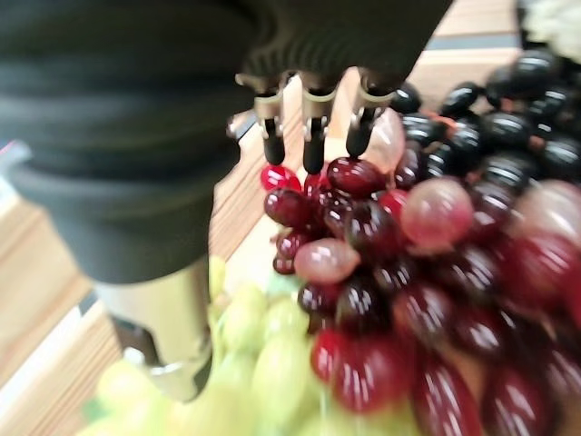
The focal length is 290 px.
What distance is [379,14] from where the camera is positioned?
7.1 cm

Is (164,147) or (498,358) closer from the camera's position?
(164,147)

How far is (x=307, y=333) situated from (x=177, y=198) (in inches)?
4.30

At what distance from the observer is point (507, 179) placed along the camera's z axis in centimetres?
14.6

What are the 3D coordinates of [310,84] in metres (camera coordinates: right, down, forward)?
(0.016, -0.073, 0.142)

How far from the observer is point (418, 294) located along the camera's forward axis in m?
0.102

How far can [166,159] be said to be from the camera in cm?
5.9

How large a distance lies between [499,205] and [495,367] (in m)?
0.058

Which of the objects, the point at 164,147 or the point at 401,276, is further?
the point at 401,276

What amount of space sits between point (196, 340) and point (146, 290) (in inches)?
1.14

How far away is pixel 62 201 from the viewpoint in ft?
0.184

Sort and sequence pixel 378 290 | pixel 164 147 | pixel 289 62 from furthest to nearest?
pixel 378 290
pixel 289 62
pixel 164 147

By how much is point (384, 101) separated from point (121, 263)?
0.460 ft

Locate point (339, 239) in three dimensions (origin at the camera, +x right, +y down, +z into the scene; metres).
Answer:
(0.029, 0.004, 0.133)

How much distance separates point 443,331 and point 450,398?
0.064ft

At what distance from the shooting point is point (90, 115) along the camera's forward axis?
0.048 m

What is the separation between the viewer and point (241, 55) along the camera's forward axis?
0.067 metres

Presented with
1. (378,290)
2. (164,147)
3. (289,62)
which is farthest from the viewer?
(378,290)

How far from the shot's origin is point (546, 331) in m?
0.087

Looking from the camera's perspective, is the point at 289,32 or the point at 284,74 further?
the point at 284,74

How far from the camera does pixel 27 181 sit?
2.21 inches

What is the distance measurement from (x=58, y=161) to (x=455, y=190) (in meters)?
0.111

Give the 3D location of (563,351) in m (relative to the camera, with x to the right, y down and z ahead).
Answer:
(0.085, 0.036, 0.085)
